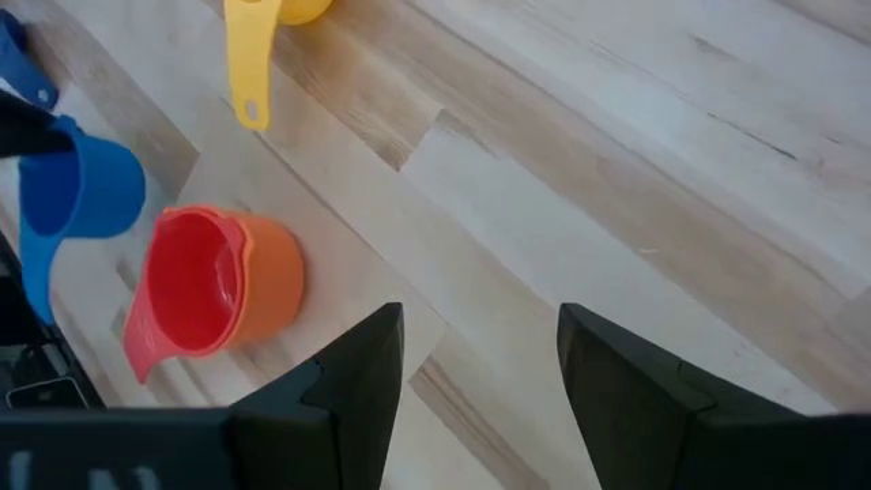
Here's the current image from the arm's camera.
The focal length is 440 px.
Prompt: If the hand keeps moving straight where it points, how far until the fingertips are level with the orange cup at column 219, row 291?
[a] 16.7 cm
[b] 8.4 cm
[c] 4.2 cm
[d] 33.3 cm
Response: [a]

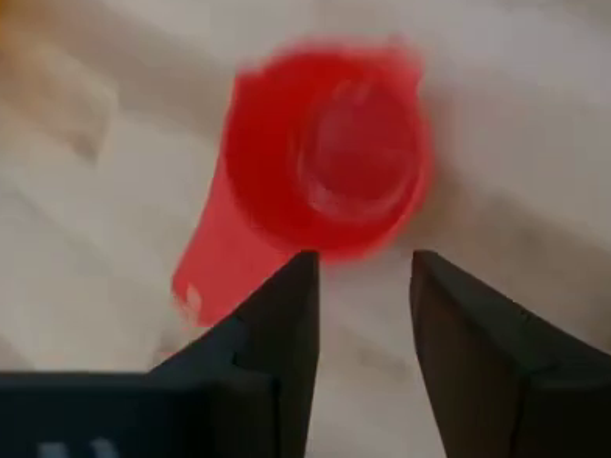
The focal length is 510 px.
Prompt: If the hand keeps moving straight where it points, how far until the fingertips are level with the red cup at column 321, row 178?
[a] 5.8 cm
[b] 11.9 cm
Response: [b]

